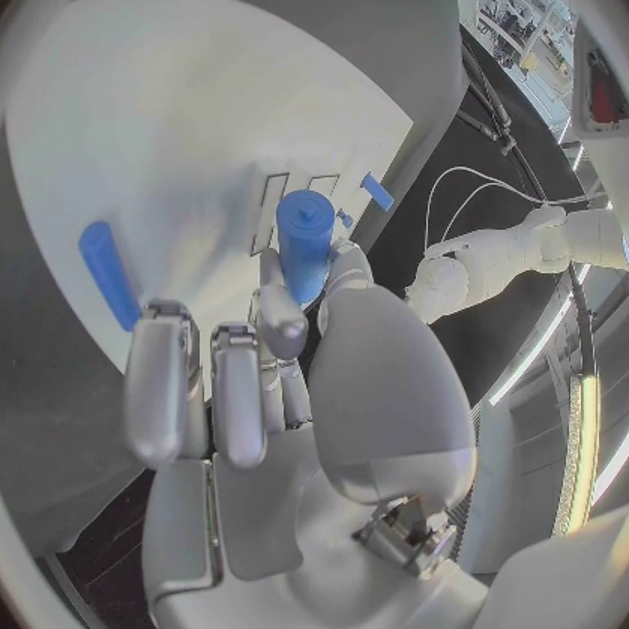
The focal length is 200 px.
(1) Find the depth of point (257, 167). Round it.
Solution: 10 cm
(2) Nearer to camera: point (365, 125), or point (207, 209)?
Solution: point (207, 209)
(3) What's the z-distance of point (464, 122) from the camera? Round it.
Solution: 42 cm
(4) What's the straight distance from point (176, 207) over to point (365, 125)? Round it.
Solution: 17 cm
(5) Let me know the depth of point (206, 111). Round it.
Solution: 6 cm
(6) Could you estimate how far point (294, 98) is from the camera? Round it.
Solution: 9 cm
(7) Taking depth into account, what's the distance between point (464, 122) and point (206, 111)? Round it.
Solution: 76 cm
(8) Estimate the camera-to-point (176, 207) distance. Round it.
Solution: 8 cm
